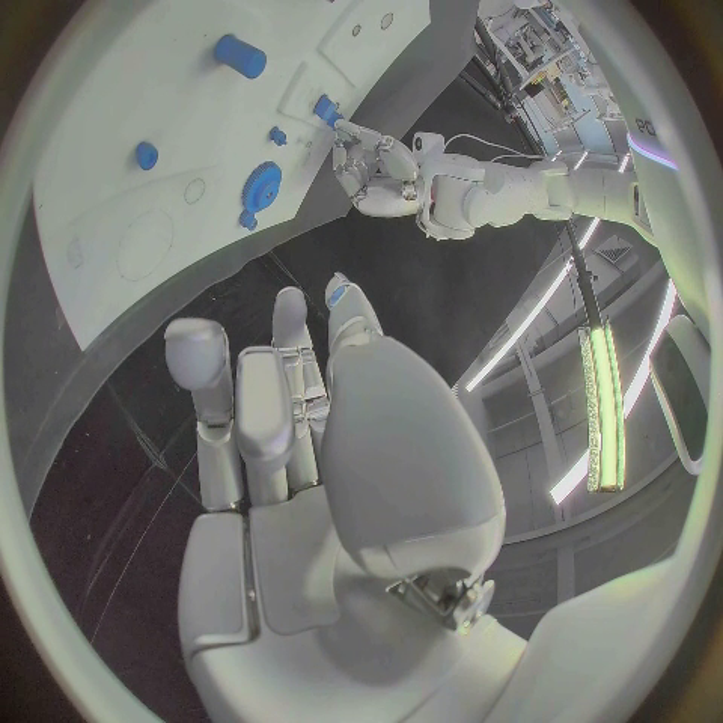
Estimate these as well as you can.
Operator: Find the distance between point column 445, row 344 and the camera.
Robot: Relative to the camera, point column 445, row 344 sits at a depth of 1172 millimeters.
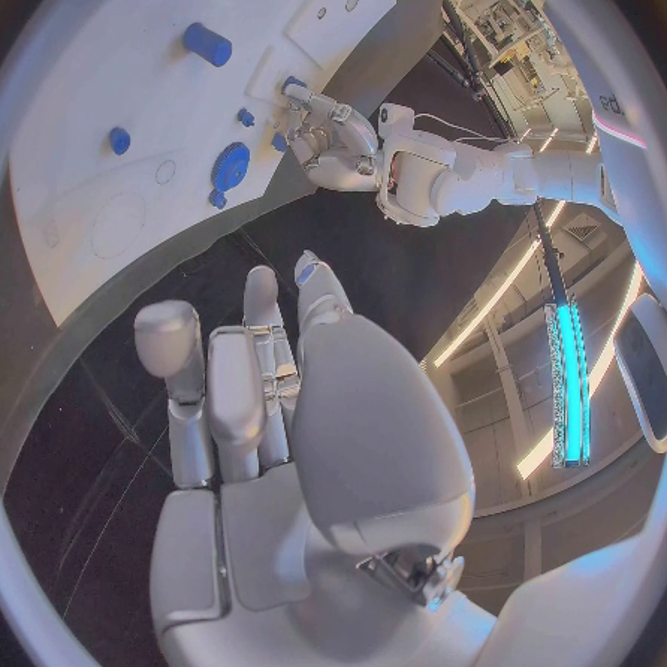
Operator: Find the distance between the gear at column 231, row 168 and the camera.
Robot: Relative to the camera, the gear at column 231, row 168 sits at a depth of 205 millimeters.
